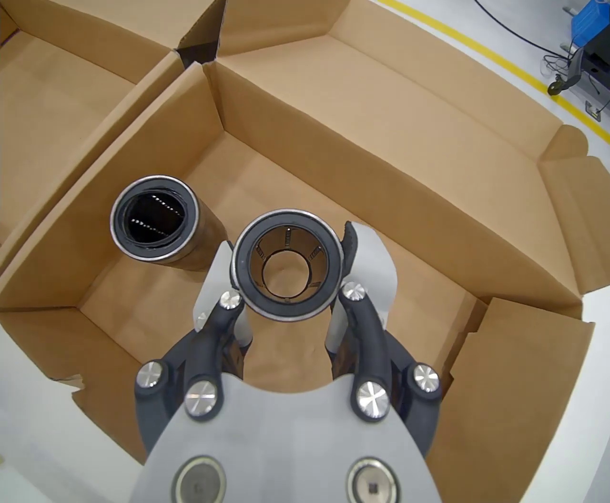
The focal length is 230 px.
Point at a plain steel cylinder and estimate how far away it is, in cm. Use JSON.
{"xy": [159, 222], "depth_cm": 15.0}
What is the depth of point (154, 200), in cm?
13.9
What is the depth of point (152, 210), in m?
0.143
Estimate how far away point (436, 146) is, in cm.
18.4
